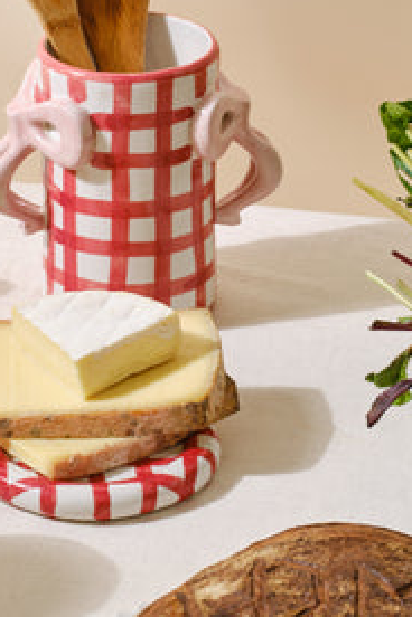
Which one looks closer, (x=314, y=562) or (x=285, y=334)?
(x=314, y=562)

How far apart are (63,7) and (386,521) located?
0.52m

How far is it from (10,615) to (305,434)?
0.33 meters

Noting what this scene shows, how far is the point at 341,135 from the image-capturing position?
2550 mm

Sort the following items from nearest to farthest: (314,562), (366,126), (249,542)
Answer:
(314,562) < (249,542) < (366,126)

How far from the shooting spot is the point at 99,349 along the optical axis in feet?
3.55

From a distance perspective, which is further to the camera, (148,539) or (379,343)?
(379,343)

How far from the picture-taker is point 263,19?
8.12ft

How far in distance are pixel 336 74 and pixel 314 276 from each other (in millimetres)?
1099

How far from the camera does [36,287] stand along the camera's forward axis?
141 centimetres

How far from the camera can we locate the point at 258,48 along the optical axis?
251cm

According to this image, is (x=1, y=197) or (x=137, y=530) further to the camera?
(x=1, y=197)

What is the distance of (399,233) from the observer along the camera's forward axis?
1558 mm

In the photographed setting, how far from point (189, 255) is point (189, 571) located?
37 centimetres

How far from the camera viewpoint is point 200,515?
3.53ft

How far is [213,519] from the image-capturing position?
107cm

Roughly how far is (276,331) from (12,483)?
375 mm

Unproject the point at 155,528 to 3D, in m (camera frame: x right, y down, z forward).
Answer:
(-0.04, 0.16, 1.06)

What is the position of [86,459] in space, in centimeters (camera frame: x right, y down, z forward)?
(-9, 11, 106)

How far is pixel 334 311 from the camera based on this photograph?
139cm

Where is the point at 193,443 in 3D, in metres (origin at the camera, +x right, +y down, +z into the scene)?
(-0.01, 0.10, 1.12)

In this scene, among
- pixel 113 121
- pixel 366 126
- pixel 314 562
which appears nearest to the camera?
pixel 314 562

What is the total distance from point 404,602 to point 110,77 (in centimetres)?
56
